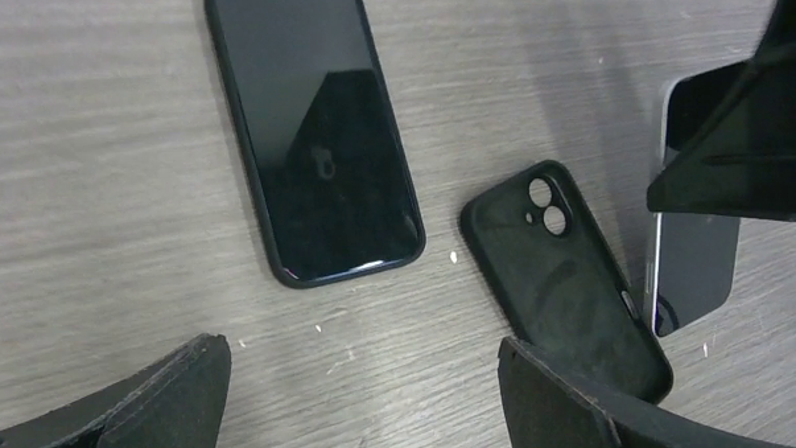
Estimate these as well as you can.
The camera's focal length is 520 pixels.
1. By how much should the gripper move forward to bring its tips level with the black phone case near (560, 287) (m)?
0.101 metres
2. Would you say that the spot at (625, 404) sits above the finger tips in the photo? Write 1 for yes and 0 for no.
0
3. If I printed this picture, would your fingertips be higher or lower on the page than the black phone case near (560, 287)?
lower
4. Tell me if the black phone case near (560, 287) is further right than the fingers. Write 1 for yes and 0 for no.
1
